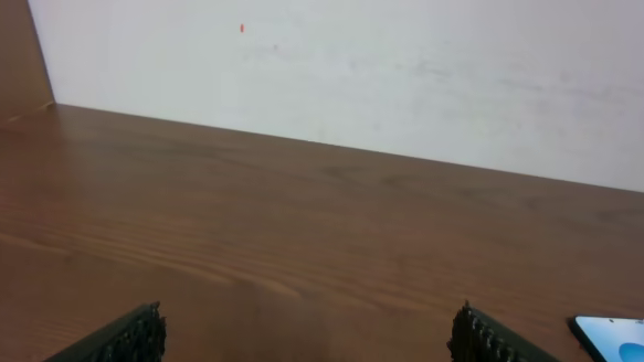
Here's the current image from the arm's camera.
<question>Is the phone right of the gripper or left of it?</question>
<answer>right</answer>
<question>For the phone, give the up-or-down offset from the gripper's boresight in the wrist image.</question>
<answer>17.0 cm down</answer>
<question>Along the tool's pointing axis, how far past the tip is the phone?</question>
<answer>approximately 14.8 cm</answer>
